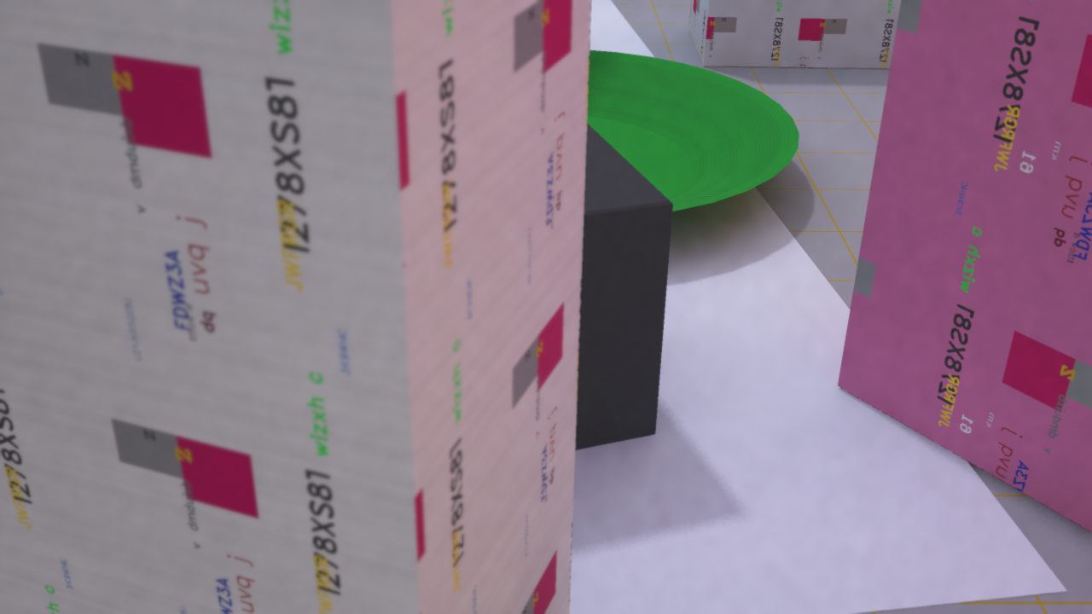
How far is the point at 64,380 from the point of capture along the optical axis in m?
0.167

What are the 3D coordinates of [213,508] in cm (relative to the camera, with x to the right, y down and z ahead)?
(-4.7, 2.9, 16.8)

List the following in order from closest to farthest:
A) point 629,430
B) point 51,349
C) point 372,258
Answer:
point 372,258 → point 51,349 → point 629,430

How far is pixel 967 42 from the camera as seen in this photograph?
0.261 m

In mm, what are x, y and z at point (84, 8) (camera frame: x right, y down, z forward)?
(-53, -34, 135)

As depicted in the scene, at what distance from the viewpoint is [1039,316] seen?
0.266m

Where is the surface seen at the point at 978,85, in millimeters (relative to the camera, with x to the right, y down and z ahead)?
(96, -49, 261)

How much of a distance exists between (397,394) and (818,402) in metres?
0.195

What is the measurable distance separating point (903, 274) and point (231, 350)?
0.630ft

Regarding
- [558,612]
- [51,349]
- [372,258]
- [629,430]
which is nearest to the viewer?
[372,258]

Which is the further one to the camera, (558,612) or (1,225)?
(558,612)

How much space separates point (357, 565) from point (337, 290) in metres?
0.043

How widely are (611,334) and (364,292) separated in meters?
0.147

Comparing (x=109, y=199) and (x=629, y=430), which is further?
(x=629, y=430)

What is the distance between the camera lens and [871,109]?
0.520 m

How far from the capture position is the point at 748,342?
344 mm

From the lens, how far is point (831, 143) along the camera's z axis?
1.585 feet

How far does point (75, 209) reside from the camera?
151mm

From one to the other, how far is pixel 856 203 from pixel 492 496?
28.5cm

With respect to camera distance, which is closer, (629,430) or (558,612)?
(558,612)

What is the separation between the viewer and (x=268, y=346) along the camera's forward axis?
0.490 ft

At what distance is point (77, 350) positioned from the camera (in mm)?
163

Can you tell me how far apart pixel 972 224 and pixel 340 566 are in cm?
17.6
